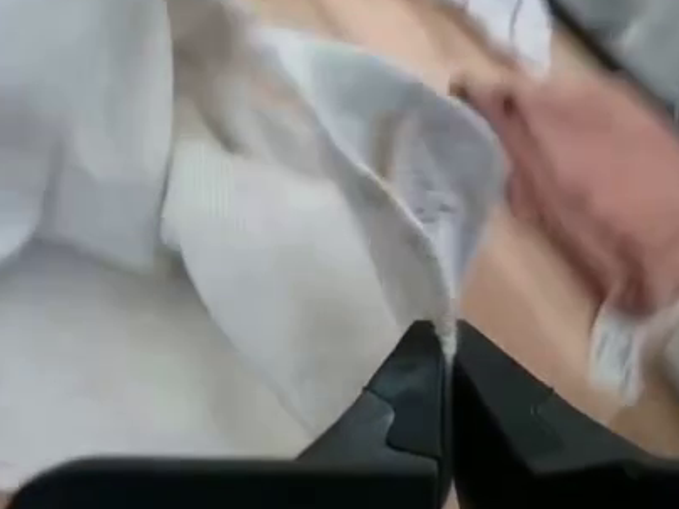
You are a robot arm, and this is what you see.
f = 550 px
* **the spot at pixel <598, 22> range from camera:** 107.4in
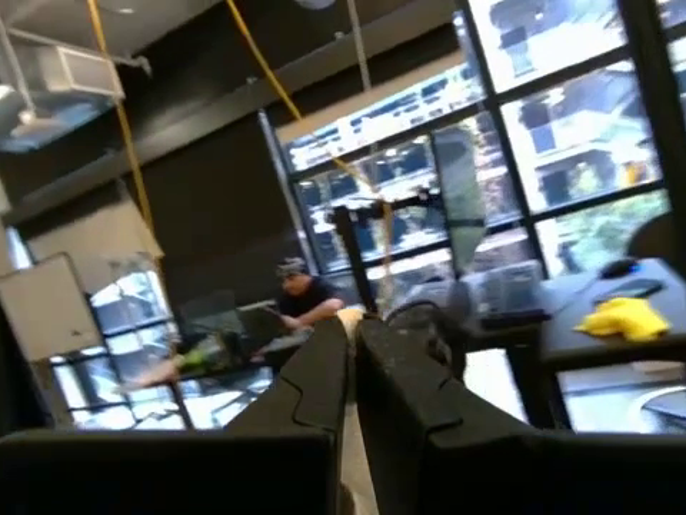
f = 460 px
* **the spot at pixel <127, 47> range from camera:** 134.1in
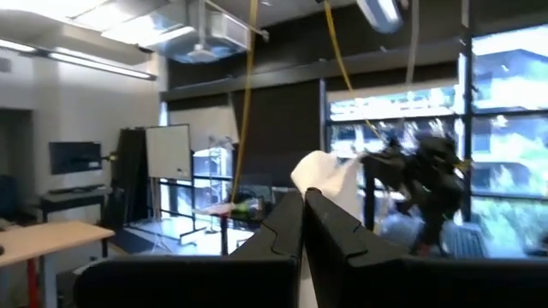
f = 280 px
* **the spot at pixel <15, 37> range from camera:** 114.5in
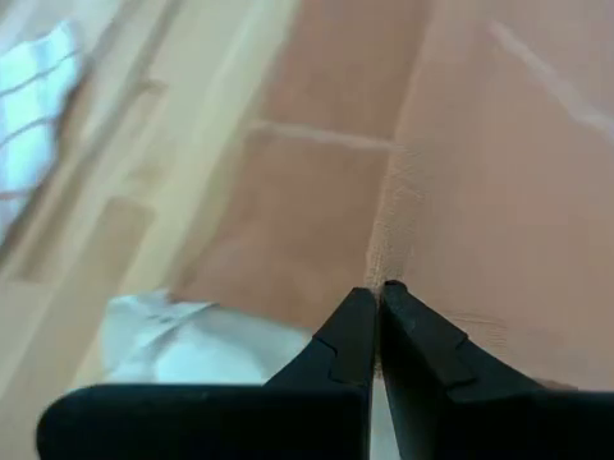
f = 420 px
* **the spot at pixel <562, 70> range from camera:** 11.2in
